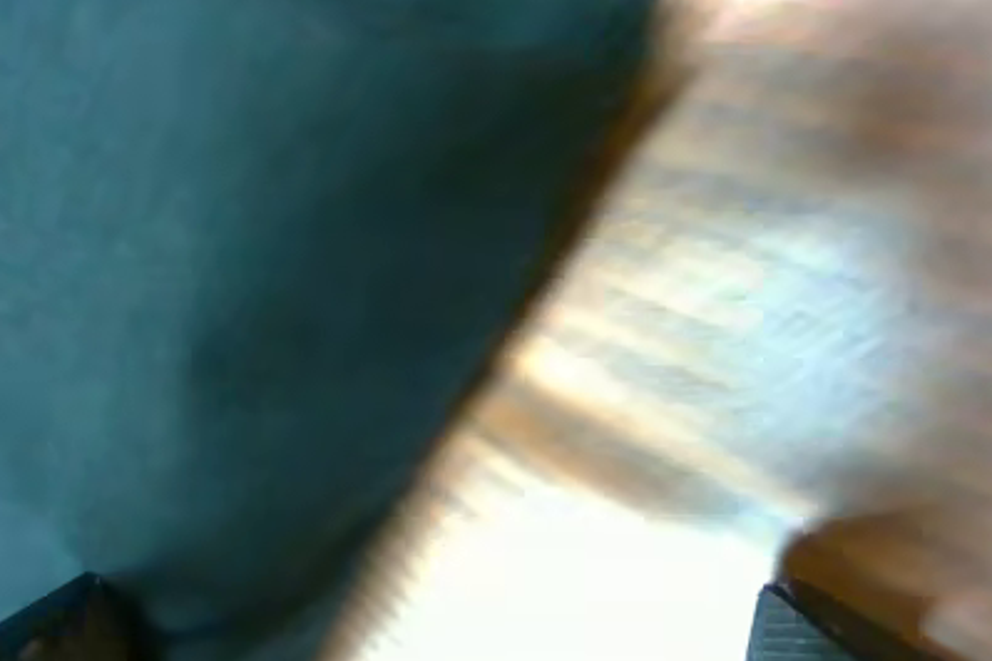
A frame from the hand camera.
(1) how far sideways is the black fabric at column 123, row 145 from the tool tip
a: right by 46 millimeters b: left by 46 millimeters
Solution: b: left by 46 millimeters
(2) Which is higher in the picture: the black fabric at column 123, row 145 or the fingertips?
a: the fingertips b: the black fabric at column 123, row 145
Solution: b: the black fabric at column 123, row 145
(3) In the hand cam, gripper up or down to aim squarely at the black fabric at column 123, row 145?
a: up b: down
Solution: a: up
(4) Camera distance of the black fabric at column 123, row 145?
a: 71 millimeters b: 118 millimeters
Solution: b: 118 millimeters
